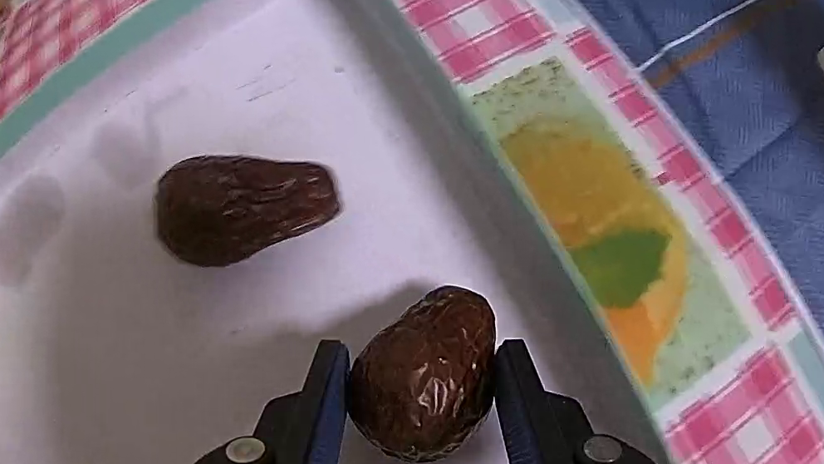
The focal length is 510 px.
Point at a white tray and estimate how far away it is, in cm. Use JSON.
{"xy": [102, 352], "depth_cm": 15.0}
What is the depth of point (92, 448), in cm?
14.0
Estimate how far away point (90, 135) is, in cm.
18.1
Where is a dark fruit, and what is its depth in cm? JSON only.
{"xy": [420, 386], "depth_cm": 10.2}
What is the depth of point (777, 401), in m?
0.118
